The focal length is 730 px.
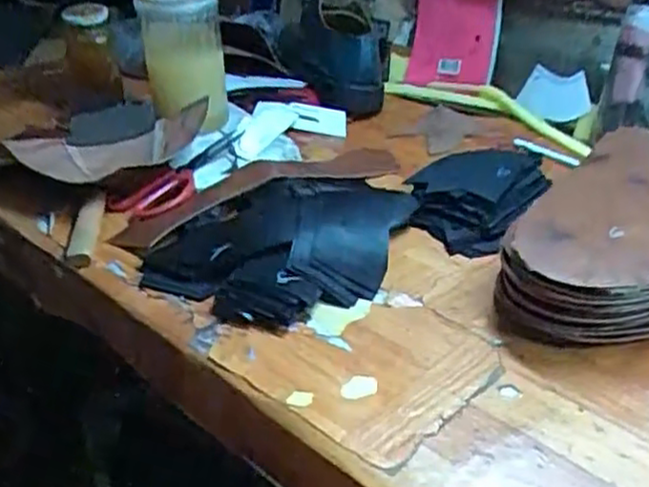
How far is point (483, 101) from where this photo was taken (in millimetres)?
1043

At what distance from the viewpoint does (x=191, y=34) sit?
3.043 feet

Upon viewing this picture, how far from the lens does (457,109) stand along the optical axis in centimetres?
103.4

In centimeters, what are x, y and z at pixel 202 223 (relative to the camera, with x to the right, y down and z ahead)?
(-12.2, -2.0, 73.8)

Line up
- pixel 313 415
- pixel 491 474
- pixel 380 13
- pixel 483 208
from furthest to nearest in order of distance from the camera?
pixel 380 13 > pixel 483 208 > pixel 313 415 > pixel 491 474

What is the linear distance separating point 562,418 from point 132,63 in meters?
0.93

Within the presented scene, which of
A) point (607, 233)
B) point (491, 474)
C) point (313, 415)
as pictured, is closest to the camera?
point (491, 474)

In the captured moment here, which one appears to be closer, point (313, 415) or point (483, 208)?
point (313, 415)

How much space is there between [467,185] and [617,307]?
25.1cm

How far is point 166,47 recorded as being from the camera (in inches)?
38.69

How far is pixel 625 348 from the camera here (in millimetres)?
565

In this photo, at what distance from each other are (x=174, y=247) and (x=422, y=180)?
266 mm

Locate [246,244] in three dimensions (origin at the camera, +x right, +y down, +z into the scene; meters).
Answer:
(-0.073, 0.001, 0.692)

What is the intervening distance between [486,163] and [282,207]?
228 mm

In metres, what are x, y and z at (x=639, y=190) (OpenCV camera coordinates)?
(0.283, -0.047, 0.644)

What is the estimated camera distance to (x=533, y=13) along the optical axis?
3.977 ft

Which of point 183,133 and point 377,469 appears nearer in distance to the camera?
point 377,469

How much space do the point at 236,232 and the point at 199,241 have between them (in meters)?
0.04

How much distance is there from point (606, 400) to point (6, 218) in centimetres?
64.3

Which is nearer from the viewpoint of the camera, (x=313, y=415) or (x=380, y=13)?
(x=313, y=415)

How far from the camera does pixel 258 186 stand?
76.7cm

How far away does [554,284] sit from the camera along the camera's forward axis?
53.1cm

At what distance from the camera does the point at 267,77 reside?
3.776 ft
